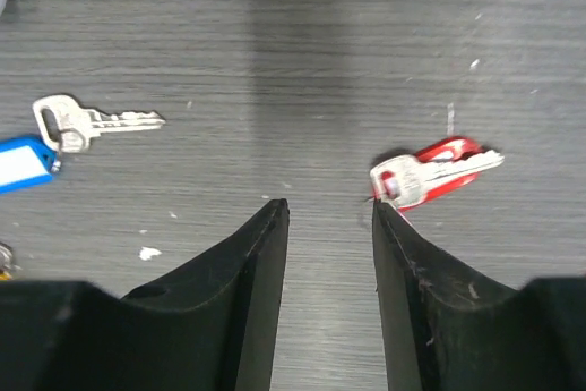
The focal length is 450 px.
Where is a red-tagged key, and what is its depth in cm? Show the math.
Location: (407, 180)
Edges: (373, 194), (485, 151)
Span in pixels = sqrt((485 - 373)**2 + (194 - 151)**2) = 120 px
Physical span ~ 5.0 cm
Depth = focal length * physical span / span in pixels = 450 * 5.0 / 120 = 18.8 cm
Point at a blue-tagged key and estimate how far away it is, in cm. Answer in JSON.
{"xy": [18, 163], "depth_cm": 18.8}
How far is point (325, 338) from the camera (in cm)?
23.2
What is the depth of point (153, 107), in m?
0.179
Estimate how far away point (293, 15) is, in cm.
16.2
